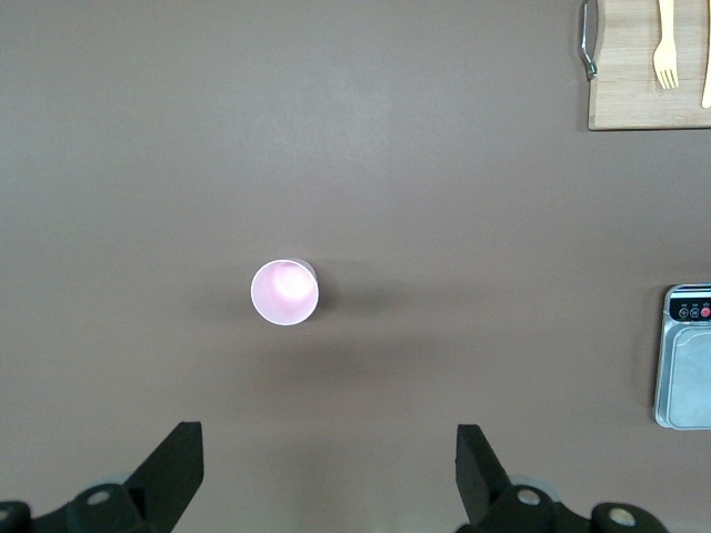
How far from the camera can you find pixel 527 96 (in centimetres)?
52.7

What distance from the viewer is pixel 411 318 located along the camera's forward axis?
0.576 meters

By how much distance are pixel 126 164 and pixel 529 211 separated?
0.514m

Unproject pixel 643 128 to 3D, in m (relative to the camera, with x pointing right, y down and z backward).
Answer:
(0.357, -0.180, -0.535)

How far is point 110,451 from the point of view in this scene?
0.605m

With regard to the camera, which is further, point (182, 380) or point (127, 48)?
point (182, 380)

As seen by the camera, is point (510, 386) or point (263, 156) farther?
point (510, 386)

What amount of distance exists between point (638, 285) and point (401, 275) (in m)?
0.319

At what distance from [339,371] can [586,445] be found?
372 mm

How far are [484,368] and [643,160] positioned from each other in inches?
13.26

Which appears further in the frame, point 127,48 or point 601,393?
point 601,393

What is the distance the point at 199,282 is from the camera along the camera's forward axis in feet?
1.847

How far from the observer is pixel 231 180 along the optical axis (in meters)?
0.540

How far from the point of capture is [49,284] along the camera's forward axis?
561 mm

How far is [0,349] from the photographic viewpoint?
1.889ft

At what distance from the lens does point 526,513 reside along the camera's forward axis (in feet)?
0.321

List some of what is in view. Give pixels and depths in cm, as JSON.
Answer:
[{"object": "cup", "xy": [283, 292], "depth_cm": 55.4}]

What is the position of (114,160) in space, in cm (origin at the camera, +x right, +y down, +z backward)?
(-30.5, -13.9, -53.4)
